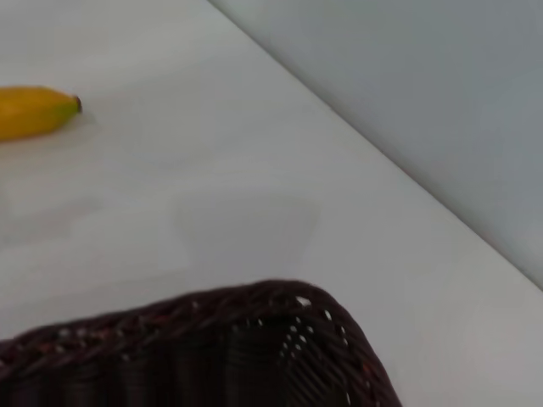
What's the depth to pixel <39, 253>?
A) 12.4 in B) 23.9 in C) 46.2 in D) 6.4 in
A)
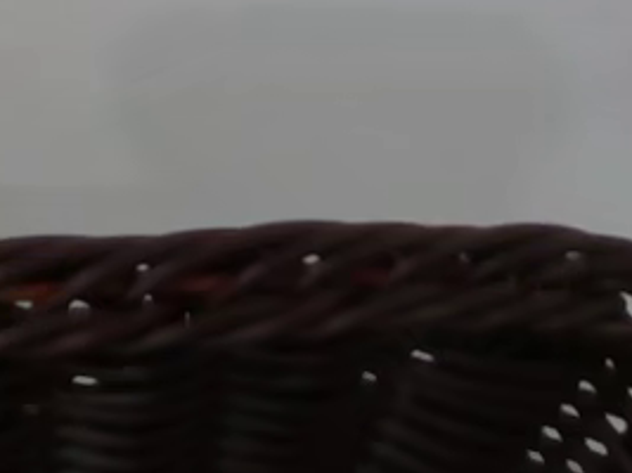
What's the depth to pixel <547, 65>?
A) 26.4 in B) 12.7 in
B)
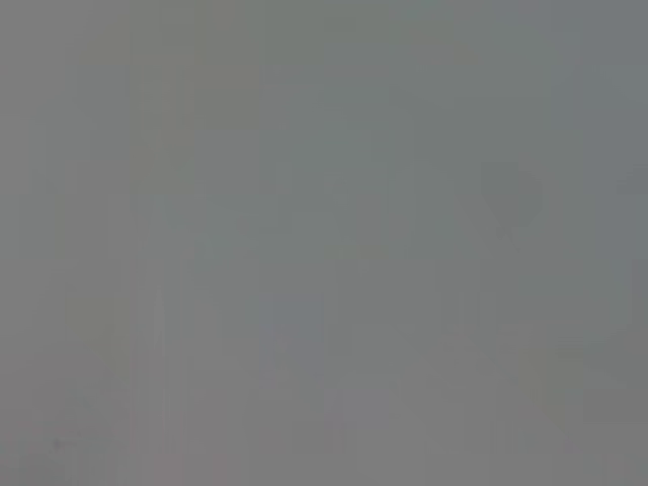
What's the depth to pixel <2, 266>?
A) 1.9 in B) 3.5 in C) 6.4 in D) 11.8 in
D)
